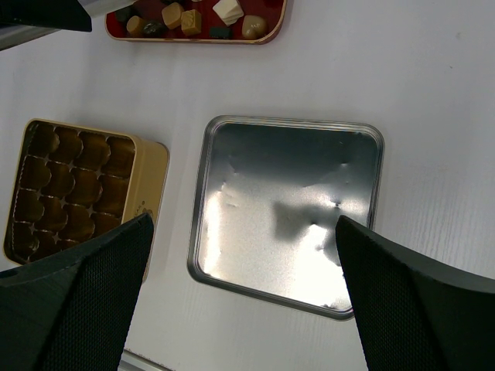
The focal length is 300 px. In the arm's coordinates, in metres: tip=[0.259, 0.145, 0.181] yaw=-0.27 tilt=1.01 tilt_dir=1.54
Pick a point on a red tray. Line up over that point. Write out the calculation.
Red tray: pixel (148, 13)
Going straight down, the gripper lands at: (306, 218)
Gap right in the picture ≈ -0.194 m
Gap up in the picture ≈ 0.258 m
Picture right, in the arm's axes = (cos(yaw), sin(yaw)) = (cos(-0.27), sin(-0.27)) = (0.964, -0.267)
Picture up, in the arm's axes = (-sin(yaw), cos(yaw)) = (0.267, 0.964)
Move = gap right × picture right + gap up × picture up = -0.194 × (0.964, -0.267) + 0.258 × (0.267, 0.964) = (-0.118, 0.301) m
New position = tip + move = (0.259, 0.145) + (-0.118, 0.301) = (0.141, 0.446) m
Distance to move = √((-0.118)² + 0.301²) = 0.323 m
Lined up already (within 0.02 m)? 0.323 ≥ 0.02, so no
